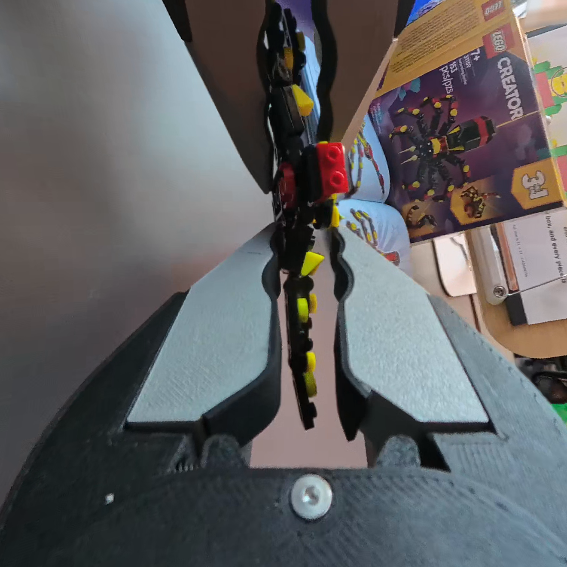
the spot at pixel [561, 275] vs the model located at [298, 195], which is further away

That would be the spot at pixel [561, 275].

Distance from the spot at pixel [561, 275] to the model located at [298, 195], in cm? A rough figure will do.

Somewhere around 34 cm.

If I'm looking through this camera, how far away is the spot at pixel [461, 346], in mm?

78 mm, roughly.

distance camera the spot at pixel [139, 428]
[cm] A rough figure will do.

I'd estimate 7 cm.

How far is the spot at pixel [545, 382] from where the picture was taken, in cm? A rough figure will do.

205 cm.

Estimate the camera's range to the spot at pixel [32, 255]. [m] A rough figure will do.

I'd say 0.13 m.

